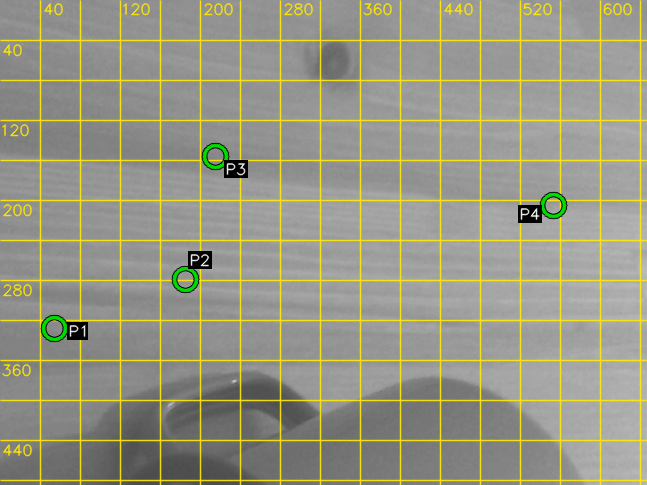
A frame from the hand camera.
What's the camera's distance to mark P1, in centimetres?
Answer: 25.4 centimetres
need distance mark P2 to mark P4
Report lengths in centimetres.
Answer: 15.5 centimetres
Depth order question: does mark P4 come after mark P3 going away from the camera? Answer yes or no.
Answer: yes
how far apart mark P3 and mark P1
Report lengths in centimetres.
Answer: 7.7 centimetres
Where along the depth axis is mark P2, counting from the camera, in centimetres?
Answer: 28.0 centimetres
